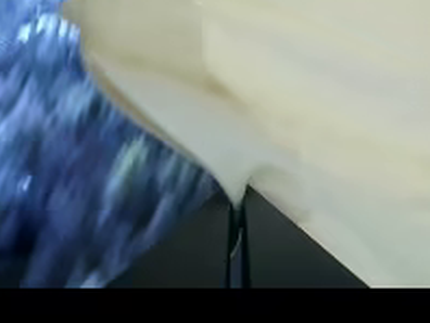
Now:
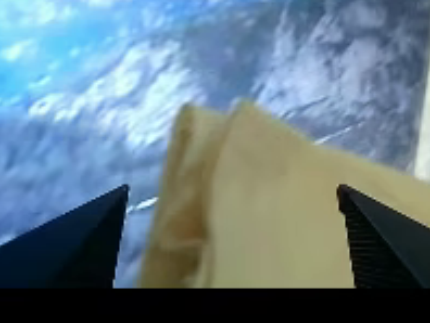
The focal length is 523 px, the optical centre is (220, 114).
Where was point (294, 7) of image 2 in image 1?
out of view
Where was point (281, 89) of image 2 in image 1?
out of view
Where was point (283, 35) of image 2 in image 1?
out of view
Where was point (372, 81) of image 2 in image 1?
out of view
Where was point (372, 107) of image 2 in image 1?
out of view
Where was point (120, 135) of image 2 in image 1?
out of view
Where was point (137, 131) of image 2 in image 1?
out of view
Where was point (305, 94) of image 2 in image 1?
out of view
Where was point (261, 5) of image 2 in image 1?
out of view
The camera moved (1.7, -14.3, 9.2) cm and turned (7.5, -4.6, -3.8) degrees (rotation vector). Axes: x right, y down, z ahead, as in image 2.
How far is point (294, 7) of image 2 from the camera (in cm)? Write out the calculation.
Match in image 1: out of view, so can't triangulate
Estimated depth ≈ 31.8 cm
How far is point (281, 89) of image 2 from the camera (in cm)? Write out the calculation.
Match in image 1: out of view, so can't triangulate
Estimated depth ≈ 30.0 cm
